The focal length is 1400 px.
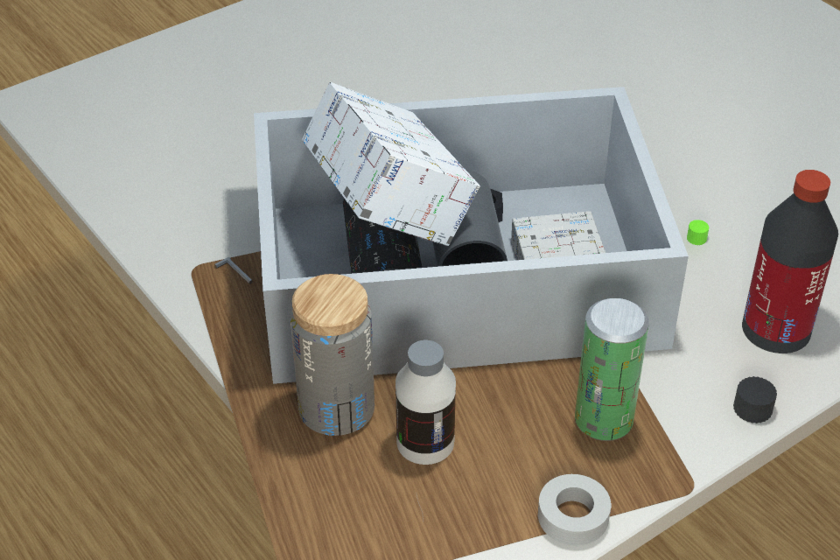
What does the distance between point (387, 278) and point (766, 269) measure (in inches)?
13.74

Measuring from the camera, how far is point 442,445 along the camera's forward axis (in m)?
1.22

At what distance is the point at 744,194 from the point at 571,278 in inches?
13.32

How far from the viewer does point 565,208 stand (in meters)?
1.48

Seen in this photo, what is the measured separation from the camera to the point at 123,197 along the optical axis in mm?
1501

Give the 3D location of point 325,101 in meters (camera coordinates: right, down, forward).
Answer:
(-0.092, -0.173, 1.361)

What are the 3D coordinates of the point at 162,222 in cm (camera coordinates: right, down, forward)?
(-27.1, -6.0, 147.1)

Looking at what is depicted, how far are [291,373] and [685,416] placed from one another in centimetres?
36.3

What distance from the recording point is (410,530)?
1182 mm

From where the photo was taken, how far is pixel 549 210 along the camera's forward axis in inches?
58.21

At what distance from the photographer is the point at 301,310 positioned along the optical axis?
3.841 feet

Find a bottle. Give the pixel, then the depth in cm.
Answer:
(425,405), 118.0 cm

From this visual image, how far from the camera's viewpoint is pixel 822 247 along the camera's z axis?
1.24 m

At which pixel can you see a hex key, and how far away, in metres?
(234,268), 1.413 metres

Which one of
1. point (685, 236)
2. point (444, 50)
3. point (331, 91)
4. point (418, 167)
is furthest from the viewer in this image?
point (444, 50)

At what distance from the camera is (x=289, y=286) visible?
122.5cm

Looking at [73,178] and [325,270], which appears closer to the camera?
[325,270]

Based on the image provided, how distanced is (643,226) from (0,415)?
1328 mm

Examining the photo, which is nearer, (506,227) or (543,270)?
(543,270)
